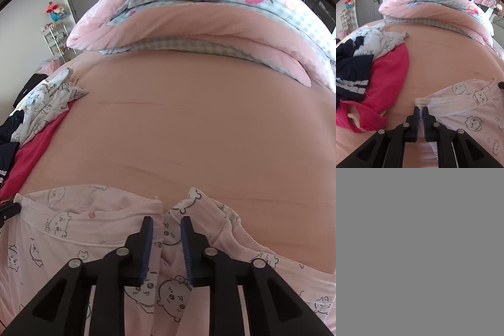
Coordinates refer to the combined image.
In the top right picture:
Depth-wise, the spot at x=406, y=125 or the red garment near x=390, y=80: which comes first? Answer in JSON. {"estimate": "spot at x=406, y=125"}
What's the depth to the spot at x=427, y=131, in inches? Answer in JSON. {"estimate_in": 2.7}
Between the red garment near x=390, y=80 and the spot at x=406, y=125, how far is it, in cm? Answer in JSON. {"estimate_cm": 8.9}
